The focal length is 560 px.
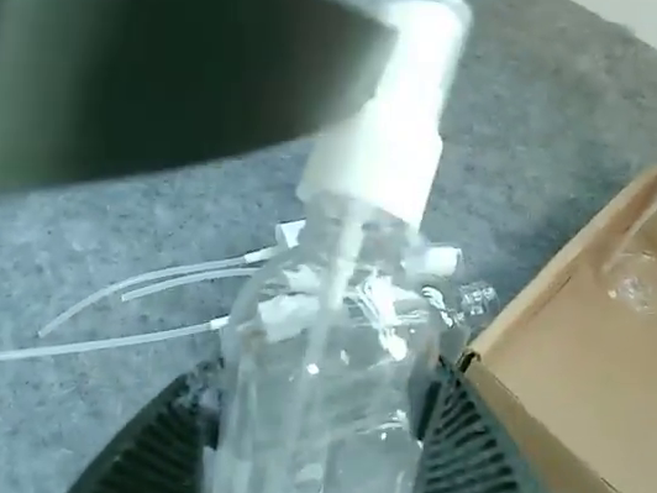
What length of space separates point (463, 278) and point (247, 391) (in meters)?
0.177

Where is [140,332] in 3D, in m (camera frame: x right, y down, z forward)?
(-0.079, 0.036, 0.235)

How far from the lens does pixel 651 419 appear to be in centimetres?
22.7

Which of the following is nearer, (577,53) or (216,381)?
(216,381)

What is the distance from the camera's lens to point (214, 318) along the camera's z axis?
0.242 m

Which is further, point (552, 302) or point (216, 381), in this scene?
point (552, 302)

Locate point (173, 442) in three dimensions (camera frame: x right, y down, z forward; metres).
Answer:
(-0.026, 0.033, 0.093)

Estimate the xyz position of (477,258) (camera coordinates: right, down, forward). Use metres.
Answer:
(0.073, 0.006, 0.273)

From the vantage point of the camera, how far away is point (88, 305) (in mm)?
241

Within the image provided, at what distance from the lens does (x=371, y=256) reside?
4.41 inches

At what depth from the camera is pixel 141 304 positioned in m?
0.244

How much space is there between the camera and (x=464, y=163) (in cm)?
31.4

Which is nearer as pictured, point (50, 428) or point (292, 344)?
point (292, 344)

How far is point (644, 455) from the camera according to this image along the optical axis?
218mm

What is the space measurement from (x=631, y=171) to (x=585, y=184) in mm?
33

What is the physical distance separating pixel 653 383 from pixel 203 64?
23.1cm

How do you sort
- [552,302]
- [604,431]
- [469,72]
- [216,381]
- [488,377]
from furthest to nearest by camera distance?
[469,72] > [552,302] > [604,431] > [488,377] > [216,381]

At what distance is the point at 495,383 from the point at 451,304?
39 mm

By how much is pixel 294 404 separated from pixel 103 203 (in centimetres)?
20.4

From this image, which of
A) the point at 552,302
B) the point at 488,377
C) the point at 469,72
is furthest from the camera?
the point at 469,72

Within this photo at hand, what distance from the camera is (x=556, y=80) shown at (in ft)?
1.204

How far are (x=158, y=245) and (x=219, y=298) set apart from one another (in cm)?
4.2

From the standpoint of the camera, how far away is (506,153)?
0.321m
